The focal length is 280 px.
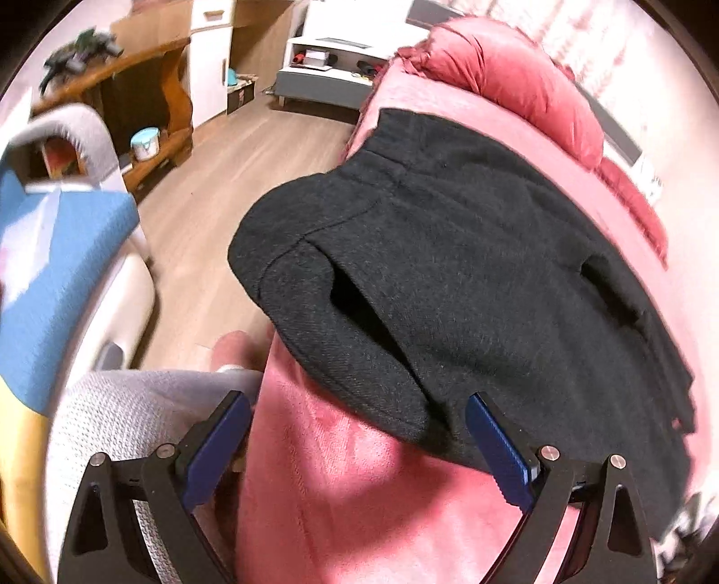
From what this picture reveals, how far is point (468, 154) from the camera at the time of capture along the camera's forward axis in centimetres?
26.5

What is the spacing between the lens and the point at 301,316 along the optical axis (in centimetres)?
12.4

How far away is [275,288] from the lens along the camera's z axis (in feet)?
0.419

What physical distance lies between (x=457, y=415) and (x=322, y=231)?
12.0cm

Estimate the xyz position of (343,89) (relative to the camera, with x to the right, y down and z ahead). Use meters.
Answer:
(-0.065, -1.102, 1.038)

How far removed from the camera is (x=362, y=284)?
0.428 ft

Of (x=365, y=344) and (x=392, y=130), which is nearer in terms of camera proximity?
(x=365, y=344)

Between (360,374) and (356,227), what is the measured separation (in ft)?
0.273

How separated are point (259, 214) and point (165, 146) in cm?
100.1

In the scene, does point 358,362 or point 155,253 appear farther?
point 155,253

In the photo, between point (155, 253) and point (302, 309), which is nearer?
point (302, 309)

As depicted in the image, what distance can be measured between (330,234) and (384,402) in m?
0.089

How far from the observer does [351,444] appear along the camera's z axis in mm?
126

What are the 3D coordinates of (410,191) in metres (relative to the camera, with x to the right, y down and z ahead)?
(0.041, -0.091, 0.192)

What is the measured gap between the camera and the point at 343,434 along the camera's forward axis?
129 millimetres

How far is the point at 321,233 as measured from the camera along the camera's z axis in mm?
139

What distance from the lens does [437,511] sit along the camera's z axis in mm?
114

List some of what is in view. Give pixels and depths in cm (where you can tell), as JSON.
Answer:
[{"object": "garment", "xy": [449, 287]}, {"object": "pink bed", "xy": [359, 494], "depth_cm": 11.4}, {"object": "pale lidded pot", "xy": [144, 143]}]
